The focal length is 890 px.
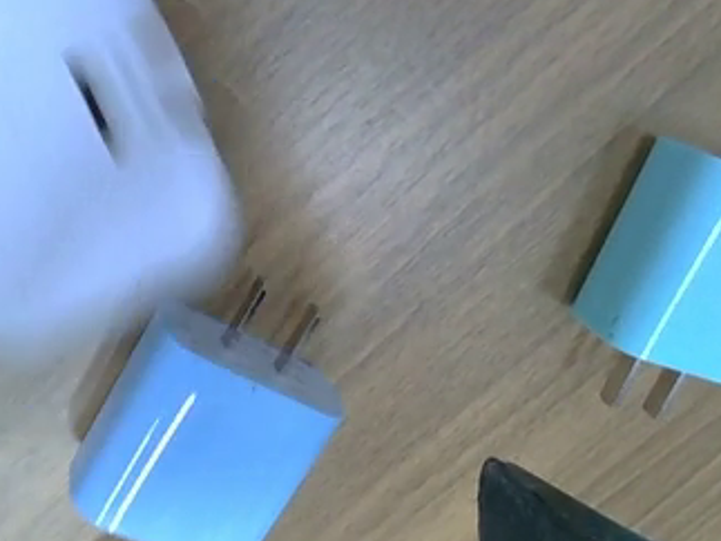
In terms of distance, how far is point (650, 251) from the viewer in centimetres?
19.0

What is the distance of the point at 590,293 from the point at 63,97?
0.12 metres

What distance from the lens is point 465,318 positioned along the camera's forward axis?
0.685 ft

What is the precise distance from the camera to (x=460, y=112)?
19.2cm

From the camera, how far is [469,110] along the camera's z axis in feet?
0.63

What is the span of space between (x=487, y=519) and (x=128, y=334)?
8.7 centimetres

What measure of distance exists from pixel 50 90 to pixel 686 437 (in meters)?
0.18

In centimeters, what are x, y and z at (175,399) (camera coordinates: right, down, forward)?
(-3.5, 2.4, 16.4)

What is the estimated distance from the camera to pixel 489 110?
0.636 ft

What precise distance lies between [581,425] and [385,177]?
8.6cm

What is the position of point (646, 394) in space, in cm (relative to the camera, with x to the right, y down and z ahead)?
(7.1, 3.2, 23.0)

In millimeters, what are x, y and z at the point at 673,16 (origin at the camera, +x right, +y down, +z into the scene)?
(64, -52, 199)

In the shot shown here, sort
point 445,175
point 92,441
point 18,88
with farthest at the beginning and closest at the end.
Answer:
point 445,175, point 92,441, point 18,88

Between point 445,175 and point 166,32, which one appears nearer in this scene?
point 166,32

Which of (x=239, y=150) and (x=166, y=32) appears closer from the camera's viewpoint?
(x=166, y=32)

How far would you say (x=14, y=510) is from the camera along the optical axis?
191mm

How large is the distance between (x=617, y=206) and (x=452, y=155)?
0.04 meters

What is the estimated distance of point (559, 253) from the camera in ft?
0.69

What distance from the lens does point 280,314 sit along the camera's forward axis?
0.20 metres

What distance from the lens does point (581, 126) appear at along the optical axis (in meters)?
0.20

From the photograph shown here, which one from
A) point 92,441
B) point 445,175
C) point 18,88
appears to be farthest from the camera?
point 445,175

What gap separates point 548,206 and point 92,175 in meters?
0.10
